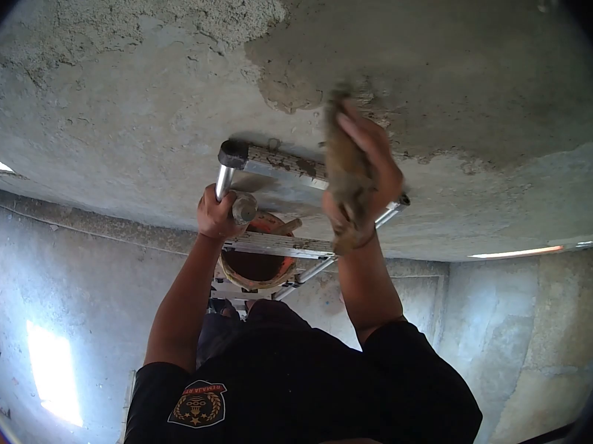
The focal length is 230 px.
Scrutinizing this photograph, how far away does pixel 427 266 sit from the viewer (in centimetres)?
292.5

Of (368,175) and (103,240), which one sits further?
(103,240)

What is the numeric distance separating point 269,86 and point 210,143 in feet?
0.61

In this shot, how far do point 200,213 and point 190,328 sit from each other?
23.2 centimetres

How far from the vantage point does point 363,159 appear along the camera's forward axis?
0.626 feet

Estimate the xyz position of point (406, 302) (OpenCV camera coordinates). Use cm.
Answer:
(161.7, 116.8, 290.9)

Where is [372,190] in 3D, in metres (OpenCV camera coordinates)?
(0.070, -0.029, 0.201)

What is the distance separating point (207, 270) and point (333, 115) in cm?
38.0

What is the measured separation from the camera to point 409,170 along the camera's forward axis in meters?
0.38

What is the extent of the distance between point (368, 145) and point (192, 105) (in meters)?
0.23

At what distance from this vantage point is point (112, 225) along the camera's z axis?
1460mm

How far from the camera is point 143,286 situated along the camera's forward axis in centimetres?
162.1

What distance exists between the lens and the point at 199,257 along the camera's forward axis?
17.10 inches

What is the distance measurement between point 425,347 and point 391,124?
1.232 ft

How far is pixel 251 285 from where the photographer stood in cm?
65.5

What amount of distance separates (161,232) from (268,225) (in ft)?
4.18

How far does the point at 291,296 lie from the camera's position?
2059 millimetres

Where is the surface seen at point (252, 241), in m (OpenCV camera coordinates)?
(-0.117, 0.052, 0.607)

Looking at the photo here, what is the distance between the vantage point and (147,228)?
5.230 ft
